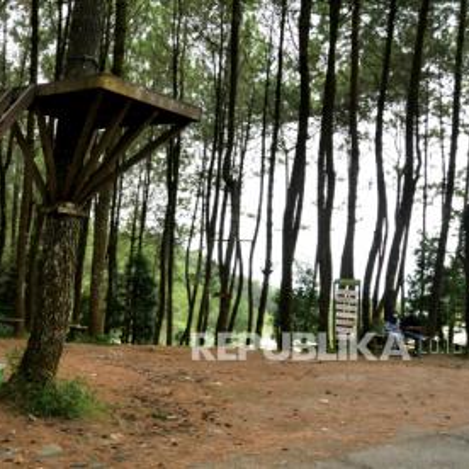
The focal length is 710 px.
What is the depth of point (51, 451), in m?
6.291
